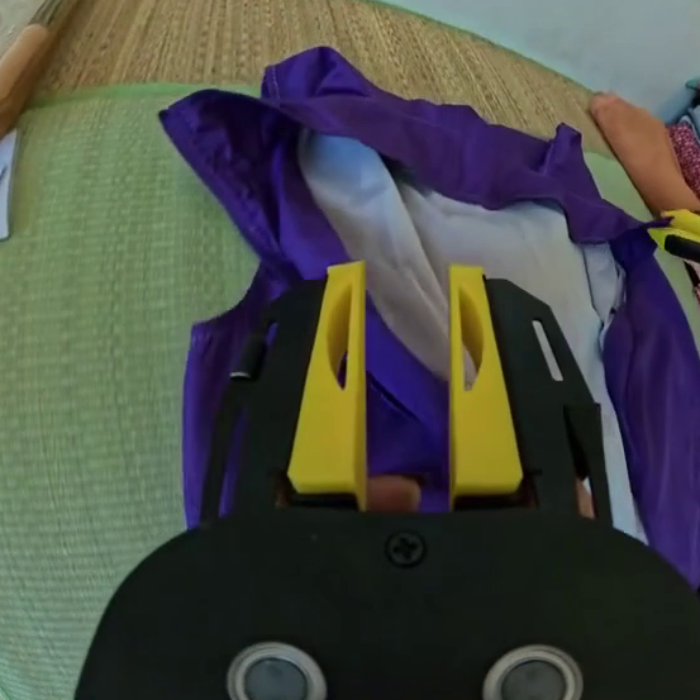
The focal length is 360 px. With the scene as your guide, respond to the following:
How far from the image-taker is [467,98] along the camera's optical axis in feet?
1.454

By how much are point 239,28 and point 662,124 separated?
113.6 centimetres

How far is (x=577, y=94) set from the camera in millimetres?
640

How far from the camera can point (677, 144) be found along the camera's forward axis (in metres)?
0.766

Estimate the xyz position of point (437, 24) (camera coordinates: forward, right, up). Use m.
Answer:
(0.482, 0.149, 0.620)

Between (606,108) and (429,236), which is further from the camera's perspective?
(606,108)

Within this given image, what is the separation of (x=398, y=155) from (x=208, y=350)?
0.792 feet

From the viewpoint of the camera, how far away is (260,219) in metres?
0.263

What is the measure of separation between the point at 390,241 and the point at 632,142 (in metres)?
0.811

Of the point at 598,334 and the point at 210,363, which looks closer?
the point at 210,363

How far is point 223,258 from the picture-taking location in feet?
0.899

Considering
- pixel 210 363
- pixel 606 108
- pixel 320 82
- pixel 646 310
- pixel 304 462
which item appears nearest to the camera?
pixel 304 462

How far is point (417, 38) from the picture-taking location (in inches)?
17.48

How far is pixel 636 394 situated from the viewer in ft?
1.198

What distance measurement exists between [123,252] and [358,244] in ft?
0.648

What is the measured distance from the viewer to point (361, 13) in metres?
0.415

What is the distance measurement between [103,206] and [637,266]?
706mm

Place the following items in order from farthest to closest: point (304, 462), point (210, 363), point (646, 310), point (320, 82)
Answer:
1. point (646, 310)
2. point (320, 82)
3. point (210, 363)
4. point (304, 462)

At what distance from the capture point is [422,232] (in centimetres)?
33.4

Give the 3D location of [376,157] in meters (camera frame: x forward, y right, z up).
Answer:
(0.298, 0.021, 0.177)

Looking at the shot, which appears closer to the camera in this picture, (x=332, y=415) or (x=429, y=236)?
(x=332, y=415)

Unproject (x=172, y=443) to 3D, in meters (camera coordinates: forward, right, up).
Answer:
(0.234, -0.123, -0.068)

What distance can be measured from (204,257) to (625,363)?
491 mm
